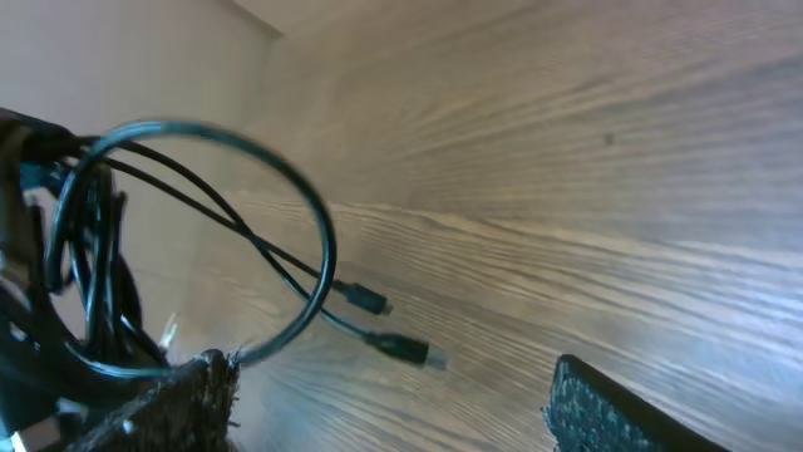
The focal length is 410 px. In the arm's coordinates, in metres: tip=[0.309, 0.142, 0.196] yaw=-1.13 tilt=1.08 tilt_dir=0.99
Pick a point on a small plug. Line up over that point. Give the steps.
Small plug: pixel (360, 296)
Going straight down, the gripper lands at: (653, 394)
Offset right in the image: about -0.266 m
Offset up in the image: about 0.102 m
Image right, in the arm's axes = (cos(yaw), sin(yaw)) = (cos(-1.13), sin(-1.13)) = (0.427, -0.904)
Image up, in the arm's axes = (-sin(yaw), cos(yaw)) = (0.904, 0.427)
Move = offset right * image right + offset up * image up = -0.266 * (0.427, -0.904) + 0.102 * (0.904, 0.427) = (-0.021, 0.284) m
Goal = tip + move = (0.309, 0.142) + (-0.021, 0.284) = (0.288, 0.426) m
Distance to move = sqrt((-0.021)^2 + 0.284^2) = 0.285 m
Already lined up (within 0.02 m)? 0.285 >= 0.02, so no
